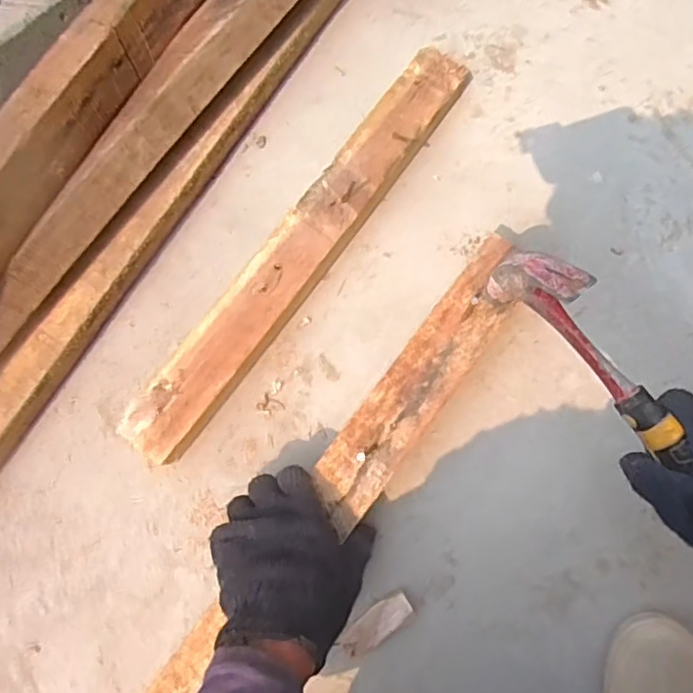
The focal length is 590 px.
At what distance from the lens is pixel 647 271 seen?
566mm

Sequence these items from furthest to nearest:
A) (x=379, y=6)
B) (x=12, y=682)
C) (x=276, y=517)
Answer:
(x=379, y=6) → (x=12, y=682) → (x=276, y=517)

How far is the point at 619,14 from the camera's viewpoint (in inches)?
24.76

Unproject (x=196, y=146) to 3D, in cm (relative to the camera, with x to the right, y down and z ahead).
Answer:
(-14.0, -18.6, 54.5)

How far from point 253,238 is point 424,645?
15.52 inches

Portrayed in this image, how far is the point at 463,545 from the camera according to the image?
1.656ft

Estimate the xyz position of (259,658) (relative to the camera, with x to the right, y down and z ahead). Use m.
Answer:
(-0.050, 0.181, 0.340)

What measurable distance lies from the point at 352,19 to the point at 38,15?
305 millimetres

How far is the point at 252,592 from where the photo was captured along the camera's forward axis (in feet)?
1.264

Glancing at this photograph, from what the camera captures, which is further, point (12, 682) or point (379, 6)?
point (379, 6)

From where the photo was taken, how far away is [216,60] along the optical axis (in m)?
0.519

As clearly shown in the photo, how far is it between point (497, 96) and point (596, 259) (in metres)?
0.199

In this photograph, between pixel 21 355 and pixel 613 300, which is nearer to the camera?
pixel 21 355

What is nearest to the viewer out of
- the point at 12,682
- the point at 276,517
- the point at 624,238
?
the point at 276,517

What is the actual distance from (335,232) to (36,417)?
310 mm

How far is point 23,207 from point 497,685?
1.767ft

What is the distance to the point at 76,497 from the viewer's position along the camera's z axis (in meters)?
0.510

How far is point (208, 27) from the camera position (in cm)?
52.1

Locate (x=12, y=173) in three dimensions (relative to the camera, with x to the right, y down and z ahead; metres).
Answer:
(-0.250, -0.129, 0.438)

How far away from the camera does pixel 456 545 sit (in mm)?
504

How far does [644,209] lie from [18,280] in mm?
578

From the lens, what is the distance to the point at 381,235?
0.569 metres

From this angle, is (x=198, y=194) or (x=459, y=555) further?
(x=198, y=194)
